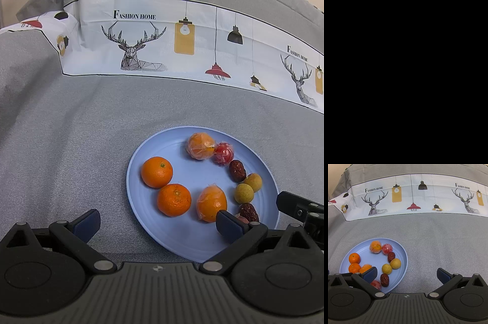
Question: Between the wrapped red fruit at (x=224, y=153) and pixel (x=108, y=199), which is at greater depth?
Answer: wrapped red fruit at (x=224, y=153)

Question: Quick one: depth of the light blue plate at (x=140, y=155) in inches? Leave out the unit.
Answer: 9.3

Question: Calculate the distance from pixel (x=105, y=49) to the light blue plate at (x=140, y=155). Answer in inches. Leave out the unit.
Answer: 16.7

Question: I'd like the distance from the camera to pixel (x=53, y=120). Answer in inches. Leave out the unit.
Answer: 11.2

